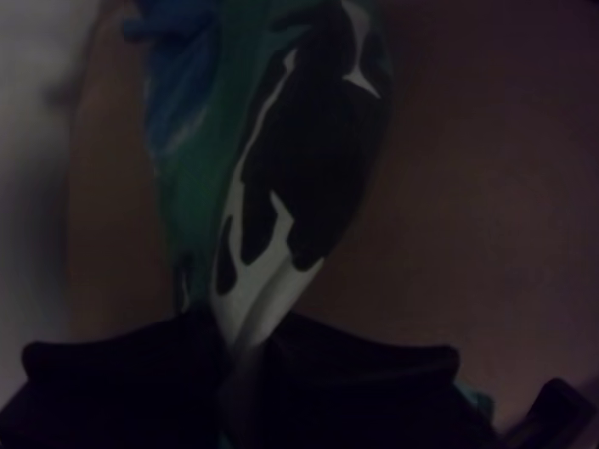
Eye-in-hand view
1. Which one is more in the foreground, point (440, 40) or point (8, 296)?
That would be point (440, 40).
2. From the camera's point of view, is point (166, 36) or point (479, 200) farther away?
Point (166, 36) is the more distant one.
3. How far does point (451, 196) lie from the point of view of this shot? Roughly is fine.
Maybe 16 cm.
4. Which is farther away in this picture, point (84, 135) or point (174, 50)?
My answer is point (84, 135).
